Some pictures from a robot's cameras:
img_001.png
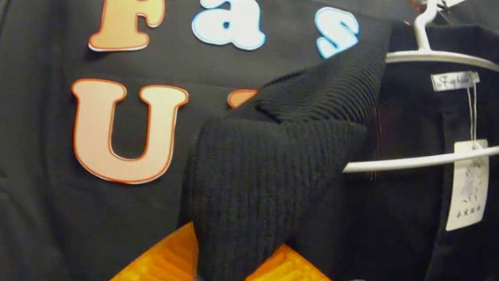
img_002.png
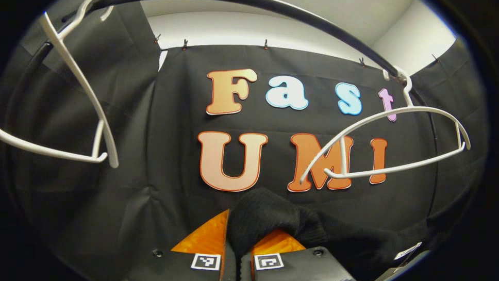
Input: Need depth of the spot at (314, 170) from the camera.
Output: 28.4 inches
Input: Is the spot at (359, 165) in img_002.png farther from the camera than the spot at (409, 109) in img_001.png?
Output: yes
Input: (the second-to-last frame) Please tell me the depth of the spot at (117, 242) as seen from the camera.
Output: 27.8 inches
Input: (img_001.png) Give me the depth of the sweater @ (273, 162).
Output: 4.7 inches
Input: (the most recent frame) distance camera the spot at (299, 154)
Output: 29.6 inches
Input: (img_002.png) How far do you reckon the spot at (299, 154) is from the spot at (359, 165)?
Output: 14.2 inches
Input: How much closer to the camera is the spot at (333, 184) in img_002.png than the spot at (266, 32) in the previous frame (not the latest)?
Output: 4.8 inches
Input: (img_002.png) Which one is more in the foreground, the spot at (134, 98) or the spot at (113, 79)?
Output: the spot at (113, 79)
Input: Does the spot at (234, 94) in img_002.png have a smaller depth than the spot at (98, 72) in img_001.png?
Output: no
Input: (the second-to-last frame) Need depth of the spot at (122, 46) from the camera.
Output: 27.5 inches
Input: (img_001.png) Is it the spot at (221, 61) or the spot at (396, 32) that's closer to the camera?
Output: the spot at (396, 32)
